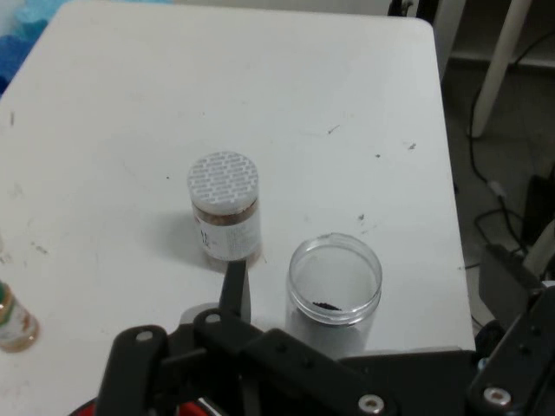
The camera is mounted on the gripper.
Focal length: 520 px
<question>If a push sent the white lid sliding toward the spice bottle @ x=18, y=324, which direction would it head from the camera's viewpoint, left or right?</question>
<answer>left</answer>
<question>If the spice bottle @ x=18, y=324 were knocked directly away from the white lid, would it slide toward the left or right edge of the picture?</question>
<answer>left</answer>
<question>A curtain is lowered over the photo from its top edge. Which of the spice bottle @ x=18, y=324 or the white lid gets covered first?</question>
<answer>the white lid</answer>
